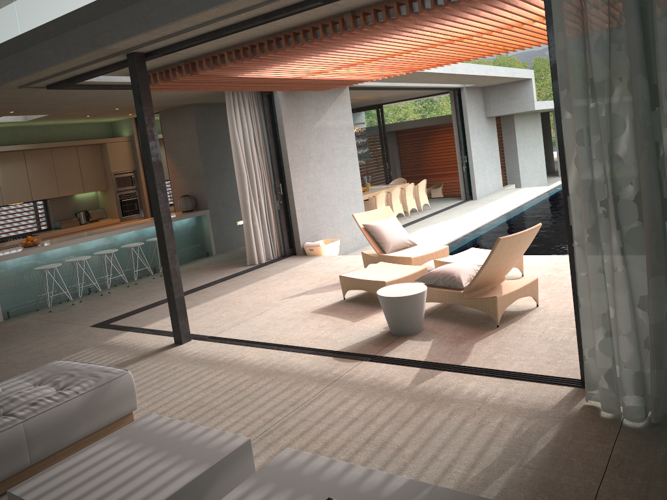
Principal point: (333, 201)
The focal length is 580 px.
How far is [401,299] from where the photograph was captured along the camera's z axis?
517cm

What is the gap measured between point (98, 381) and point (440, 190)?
1755 centimetres

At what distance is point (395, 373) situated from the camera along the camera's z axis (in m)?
4.42

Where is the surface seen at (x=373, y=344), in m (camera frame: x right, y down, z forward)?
(0.36, 1.28, 5.17)

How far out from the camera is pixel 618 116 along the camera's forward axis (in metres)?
3.25

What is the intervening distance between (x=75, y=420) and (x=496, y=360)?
3032mm

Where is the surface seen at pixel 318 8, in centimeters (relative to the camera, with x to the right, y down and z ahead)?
(-13, -163, 486)

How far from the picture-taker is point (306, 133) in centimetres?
1032

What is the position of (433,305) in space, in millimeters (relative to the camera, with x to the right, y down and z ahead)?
(1058, 1100, 6089)

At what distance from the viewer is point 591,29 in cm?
316

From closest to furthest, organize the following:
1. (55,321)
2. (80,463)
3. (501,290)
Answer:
(80,463) → (501,290) → (55,321)

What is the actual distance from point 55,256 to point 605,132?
817cm

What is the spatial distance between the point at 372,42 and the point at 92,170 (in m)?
8.02

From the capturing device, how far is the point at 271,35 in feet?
18.7

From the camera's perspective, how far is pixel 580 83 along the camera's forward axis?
321cm

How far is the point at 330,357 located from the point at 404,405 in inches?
46.5

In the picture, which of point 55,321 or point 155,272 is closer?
point 55,321

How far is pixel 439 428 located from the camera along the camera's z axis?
3.51m

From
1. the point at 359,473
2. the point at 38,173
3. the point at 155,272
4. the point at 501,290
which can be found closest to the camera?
the point at 359,473

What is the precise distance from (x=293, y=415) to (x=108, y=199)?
30.6 feet

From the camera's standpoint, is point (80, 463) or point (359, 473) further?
point (80, 463)

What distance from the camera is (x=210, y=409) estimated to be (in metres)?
4.22

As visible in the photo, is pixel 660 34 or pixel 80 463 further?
pixel 80 463
